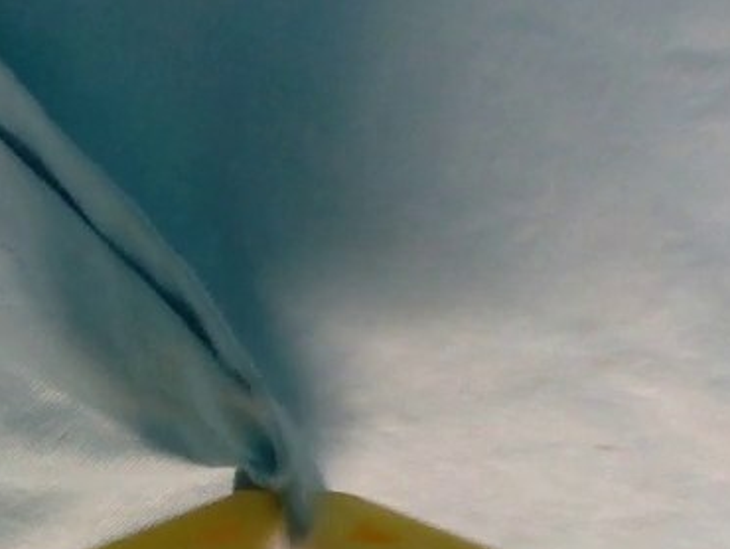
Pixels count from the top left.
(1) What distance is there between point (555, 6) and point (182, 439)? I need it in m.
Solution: 0.076 metres
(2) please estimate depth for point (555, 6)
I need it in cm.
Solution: 9.8 centimetres
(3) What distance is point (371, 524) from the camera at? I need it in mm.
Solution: 82 millimetres
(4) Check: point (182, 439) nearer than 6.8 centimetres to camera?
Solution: No
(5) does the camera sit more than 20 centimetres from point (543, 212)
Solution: No
